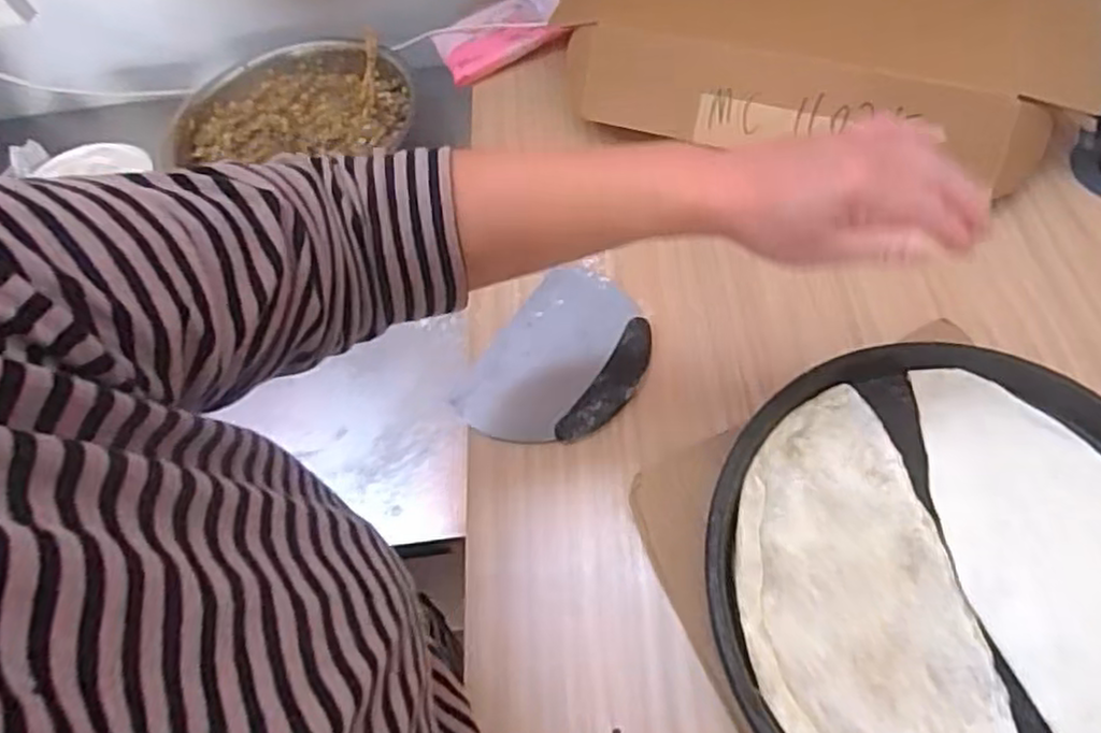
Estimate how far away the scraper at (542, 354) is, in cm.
56.5
